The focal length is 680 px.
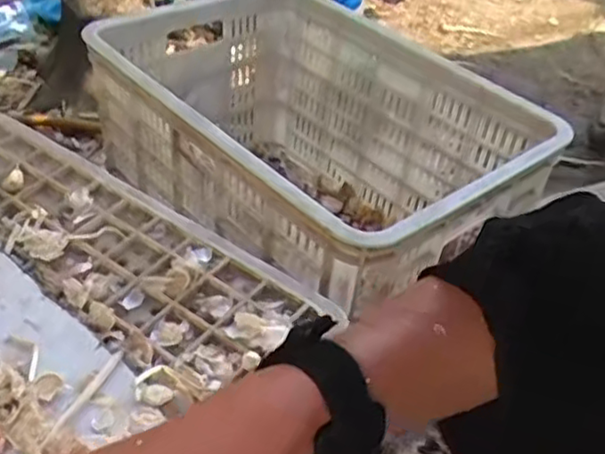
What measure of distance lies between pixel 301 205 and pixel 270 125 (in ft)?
1.60

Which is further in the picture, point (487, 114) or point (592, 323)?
point (487, 114)

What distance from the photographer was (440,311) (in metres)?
0.30

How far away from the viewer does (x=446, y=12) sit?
56.99 inches

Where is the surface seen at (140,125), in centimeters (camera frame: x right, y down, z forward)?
(-19.3, -12.1, 80.8)

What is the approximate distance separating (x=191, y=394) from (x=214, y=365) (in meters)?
0.04

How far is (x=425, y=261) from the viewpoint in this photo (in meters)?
0.70

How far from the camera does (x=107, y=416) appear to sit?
44.9cm

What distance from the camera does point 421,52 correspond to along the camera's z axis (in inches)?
33.50

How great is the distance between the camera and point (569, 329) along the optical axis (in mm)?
413

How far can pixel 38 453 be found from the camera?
0.42 meters

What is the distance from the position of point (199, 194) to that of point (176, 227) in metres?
0.16

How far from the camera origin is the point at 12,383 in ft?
1.50

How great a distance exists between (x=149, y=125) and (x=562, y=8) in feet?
4.02

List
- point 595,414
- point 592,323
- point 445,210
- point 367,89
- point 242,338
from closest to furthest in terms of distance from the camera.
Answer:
point 592,323 → point 595,414 → point 242,338 → point 445,210 → point 367,89

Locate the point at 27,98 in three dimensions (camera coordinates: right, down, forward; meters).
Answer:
(-0.498, -0.232, 1.229)

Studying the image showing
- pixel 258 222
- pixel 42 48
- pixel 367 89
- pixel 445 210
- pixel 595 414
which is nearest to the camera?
pixel 595 414

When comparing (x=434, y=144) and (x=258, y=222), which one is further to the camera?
(x=434, y=144)

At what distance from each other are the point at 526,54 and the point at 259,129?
68.6 cm

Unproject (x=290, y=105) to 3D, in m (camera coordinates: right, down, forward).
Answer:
(-0.018, -0.187, 1.048)

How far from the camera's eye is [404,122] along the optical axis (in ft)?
3.02

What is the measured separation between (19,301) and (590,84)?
4.320 ft

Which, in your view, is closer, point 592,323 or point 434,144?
point 592,323
